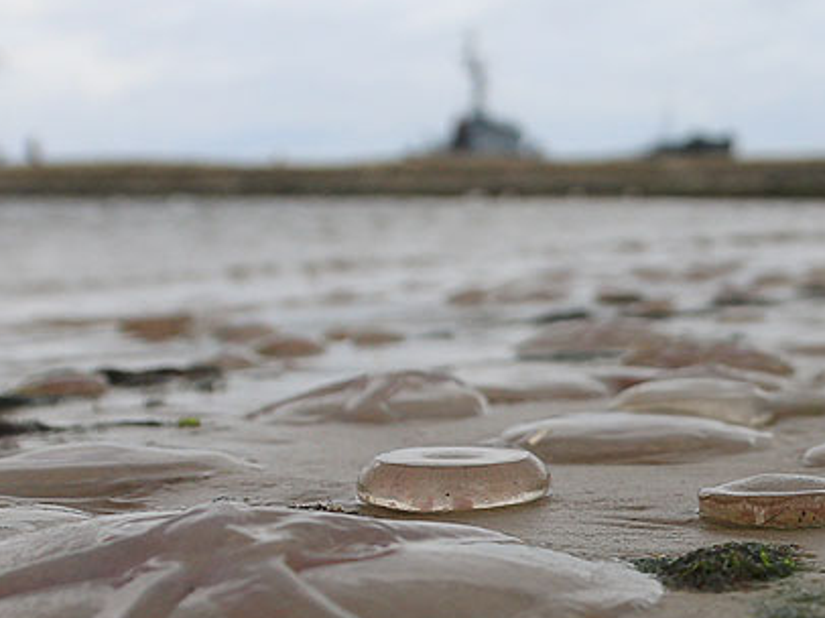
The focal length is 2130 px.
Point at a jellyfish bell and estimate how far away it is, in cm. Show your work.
Position in the image: (452, 478)
Edges: (358, 482), (547, 476)
Span in the image = √((547 − 358)² + (482 − 476)²) = 189 px
Actual span ≈ 6.2 cm
Distance from the camera = focal length × actual span / span in the image = 2130 × 6.2 / 189 = 69.9 cm
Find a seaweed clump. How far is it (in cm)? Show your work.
Position in the image: (724, 566)
Edges: (643, 572), (801, 560)
Span in the image = √((801 − 643)² + (572 − 560)²) = 158 px
Actual span ≈ 4.5 cm
Distance from the camera = focal length × actual span / span in the image = 2130 × 4.5 / 158 = 60.7 cm
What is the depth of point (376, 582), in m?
0.554
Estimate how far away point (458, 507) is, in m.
0.698
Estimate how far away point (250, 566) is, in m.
0.551
